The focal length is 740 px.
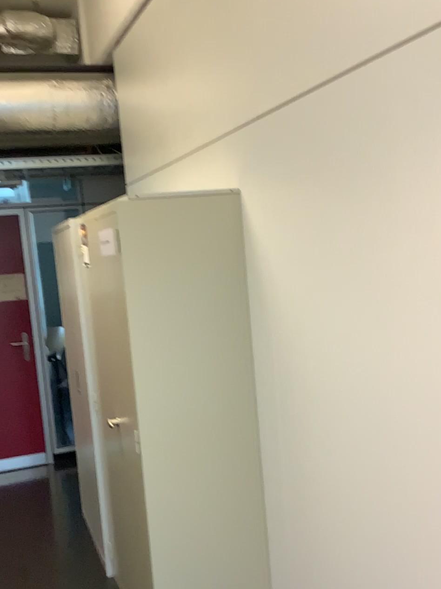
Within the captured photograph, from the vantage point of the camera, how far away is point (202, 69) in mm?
3232

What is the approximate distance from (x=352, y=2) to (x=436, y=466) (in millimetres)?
1250

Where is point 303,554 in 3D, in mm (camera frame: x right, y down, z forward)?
(310, 968, 2716)

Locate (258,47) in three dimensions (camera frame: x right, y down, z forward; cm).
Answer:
(13, -86, 265)

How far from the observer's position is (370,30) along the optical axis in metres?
1.97

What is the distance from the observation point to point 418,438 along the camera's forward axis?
1.93 meters

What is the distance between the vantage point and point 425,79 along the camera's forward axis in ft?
5.80

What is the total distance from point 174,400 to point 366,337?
102cm

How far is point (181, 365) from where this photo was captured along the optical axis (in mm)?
2913

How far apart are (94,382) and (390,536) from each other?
6.49 ft

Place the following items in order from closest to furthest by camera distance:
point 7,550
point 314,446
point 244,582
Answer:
point 314,446
point 244,582
point 7,550

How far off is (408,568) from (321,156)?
4.06 ft

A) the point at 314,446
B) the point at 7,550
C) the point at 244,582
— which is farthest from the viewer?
the point at 7,550

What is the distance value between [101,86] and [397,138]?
3457mm

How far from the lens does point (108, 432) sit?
330 cm

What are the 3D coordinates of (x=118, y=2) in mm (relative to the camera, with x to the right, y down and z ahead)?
(-595, -1703, 4441)

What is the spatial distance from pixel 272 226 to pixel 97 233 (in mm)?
1009

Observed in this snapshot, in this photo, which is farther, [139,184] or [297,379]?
[139,184]

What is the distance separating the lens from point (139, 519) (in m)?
2.97

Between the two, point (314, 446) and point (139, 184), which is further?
point (139, 184)

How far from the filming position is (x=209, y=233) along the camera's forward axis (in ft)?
9.64

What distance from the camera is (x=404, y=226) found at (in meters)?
1.91
